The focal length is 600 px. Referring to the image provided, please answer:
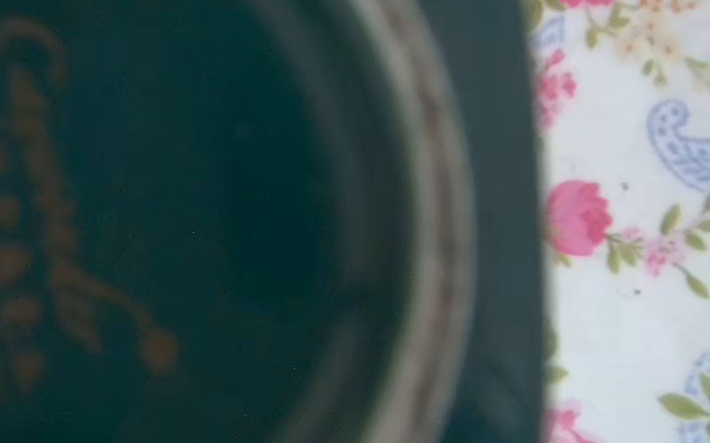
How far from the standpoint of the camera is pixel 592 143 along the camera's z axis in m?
0.159

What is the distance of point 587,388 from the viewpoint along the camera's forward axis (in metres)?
0.161

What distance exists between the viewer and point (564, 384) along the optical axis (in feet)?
0.527

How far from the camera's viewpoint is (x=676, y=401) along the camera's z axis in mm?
165

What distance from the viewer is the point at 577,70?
0.158 m

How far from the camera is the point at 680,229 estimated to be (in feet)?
0.538
